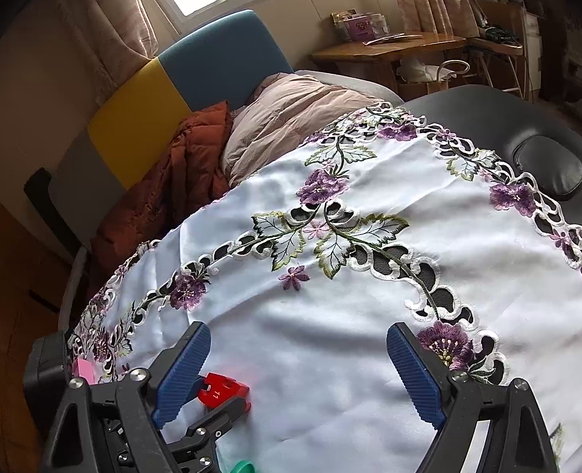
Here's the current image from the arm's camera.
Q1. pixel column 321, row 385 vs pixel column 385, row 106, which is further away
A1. pixel column 385, row 106

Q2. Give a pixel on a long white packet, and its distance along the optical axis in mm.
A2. The camera can't see the long white packet from here.

